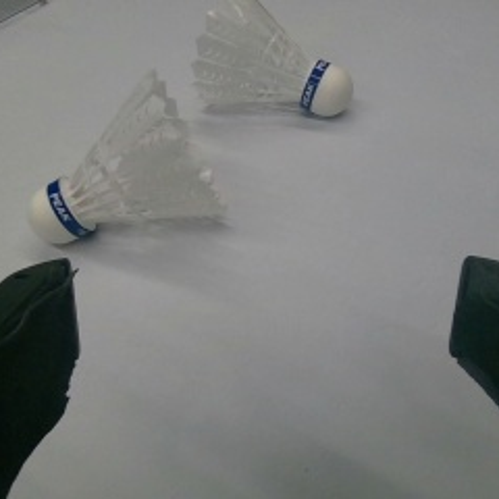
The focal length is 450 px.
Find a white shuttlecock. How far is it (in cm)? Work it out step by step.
Pixel: (252, 67)
Opposite edges: (198, 49), (330, 62)
Apparent size = sqrt((330 - 198)^2 + (62 - 49)^2) = 133 px
True size ≈ 6.8 cm
Distance = focal length * true size / apparent size = 450 * 6.8 / 133 = 23.0 cm
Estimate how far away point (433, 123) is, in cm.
23.0
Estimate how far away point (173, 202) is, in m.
0.182
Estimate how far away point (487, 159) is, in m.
0.206
